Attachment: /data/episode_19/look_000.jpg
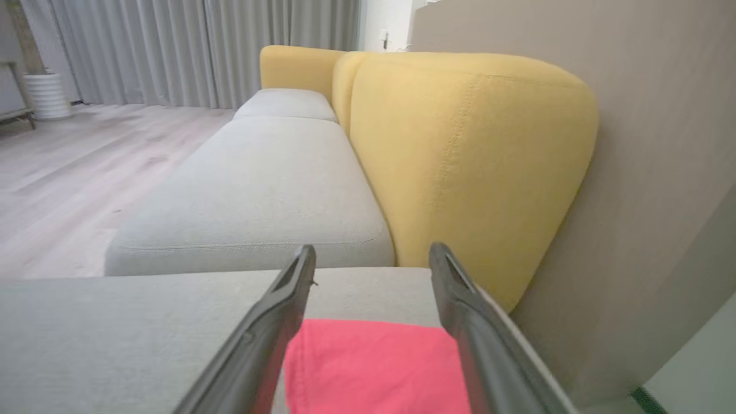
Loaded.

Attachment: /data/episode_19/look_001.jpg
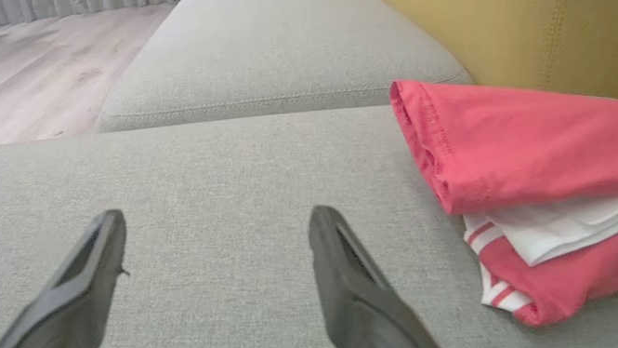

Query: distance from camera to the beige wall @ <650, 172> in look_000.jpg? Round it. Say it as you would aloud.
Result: forty-two centimetres
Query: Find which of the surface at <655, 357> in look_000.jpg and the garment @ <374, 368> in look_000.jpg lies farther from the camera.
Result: the surface at <655, 357> in look_000.jpg
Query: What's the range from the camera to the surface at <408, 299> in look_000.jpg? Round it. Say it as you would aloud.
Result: forty centimetres
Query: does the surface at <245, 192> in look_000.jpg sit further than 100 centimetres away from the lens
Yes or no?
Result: no
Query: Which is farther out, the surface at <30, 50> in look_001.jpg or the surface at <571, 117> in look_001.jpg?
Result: the surface at <30, 50> in look_001.jpg
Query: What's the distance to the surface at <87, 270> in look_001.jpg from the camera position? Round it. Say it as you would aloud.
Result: eight centimetres
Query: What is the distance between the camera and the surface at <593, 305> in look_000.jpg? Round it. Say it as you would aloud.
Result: fifty-two centimetres
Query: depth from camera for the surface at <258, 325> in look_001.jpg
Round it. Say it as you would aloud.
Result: twenty-three centimetres
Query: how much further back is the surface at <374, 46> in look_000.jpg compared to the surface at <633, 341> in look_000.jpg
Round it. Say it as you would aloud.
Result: one hundred eighty-one centimetres
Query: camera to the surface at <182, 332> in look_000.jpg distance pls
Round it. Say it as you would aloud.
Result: thirty centimetres
